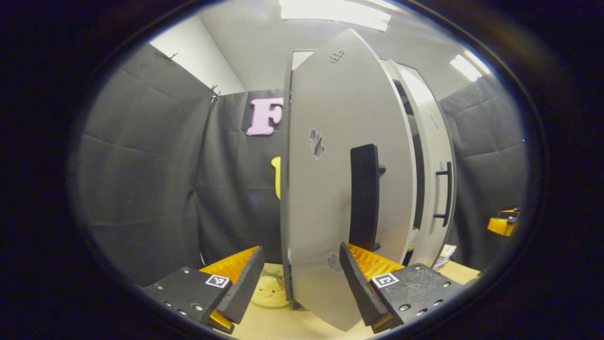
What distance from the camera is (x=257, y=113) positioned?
1.024 metres

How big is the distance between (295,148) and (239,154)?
0.741m

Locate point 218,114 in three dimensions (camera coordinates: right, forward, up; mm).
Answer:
(-657, 985, 528)

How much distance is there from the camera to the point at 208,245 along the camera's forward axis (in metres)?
0.805

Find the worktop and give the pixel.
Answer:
(278, 326)

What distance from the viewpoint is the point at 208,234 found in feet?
2.696

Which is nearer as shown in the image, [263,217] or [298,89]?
[298,89]

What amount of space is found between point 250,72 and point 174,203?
282.4 cm

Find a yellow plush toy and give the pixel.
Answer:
[270, 289]

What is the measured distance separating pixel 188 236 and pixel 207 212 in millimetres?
243

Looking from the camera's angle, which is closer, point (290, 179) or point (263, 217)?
point (290, 179)

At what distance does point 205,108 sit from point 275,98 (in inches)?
22.96

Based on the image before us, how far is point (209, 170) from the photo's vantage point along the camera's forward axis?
2.962 feet

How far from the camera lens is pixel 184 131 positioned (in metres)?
0.731

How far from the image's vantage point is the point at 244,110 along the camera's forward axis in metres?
1.019

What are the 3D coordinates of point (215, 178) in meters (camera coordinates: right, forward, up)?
(-0.584, 0.905, -0.043)

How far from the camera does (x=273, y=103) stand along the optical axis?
3.424 ft

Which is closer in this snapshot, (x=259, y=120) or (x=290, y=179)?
(x=290, y=179)

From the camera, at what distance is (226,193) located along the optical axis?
906 mm
